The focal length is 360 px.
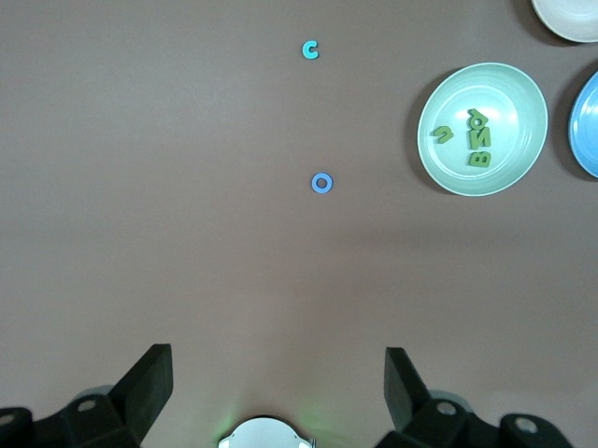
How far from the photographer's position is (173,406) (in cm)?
71.5

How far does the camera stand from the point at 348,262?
0.633 meters

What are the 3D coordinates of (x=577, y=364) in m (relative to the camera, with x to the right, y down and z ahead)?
(0.526, 0.260, 0.685)

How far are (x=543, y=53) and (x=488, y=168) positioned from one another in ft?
0.603

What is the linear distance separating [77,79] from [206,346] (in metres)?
0.499

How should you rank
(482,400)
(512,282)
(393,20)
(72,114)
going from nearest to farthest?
(393,20), (72,114), (512,282), (482,400)

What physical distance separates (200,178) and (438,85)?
0.405 meters

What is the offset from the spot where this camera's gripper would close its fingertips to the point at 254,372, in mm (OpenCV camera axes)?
(-80, 216, 528)

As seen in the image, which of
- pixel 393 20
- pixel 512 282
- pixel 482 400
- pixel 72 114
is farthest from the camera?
pixel 482 400

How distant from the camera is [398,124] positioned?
572 millimetres

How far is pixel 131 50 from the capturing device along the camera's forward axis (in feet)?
1.789

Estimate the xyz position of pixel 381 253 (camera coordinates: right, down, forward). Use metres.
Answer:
(0.138, 0.044, 0.629)

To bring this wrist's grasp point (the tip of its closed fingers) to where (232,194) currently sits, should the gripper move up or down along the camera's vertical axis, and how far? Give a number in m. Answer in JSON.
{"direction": "up", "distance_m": 0.118}

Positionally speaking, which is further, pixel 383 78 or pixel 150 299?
pixel 150 299

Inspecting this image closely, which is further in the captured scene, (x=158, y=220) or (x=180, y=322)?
(x=180, y=322)

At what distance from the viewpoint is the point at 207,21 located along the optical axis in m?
0.534

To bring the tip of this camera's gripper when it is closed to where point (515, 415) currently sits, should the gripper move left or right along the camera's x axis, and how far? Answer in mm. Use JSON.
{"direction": "right", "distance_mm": 69}

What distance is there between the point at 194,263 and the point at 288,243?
0.169 m

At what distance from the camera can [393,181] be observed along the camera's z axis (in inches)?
23.47

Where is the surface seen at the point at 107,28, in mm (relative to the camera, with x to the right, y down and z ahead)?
(-291, -299, 537)

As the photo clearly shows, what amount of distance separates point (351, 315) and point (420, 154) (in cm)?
30.5

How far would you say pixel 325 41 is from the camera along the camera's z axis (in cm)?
54.1

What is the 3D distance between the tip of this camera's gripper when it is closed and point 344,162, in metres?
0.463

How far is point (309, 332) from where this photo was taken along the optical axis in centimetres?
67.0

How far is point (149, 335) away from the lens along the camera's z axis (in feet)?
2.209

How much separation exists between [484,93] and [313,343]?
1.675ft
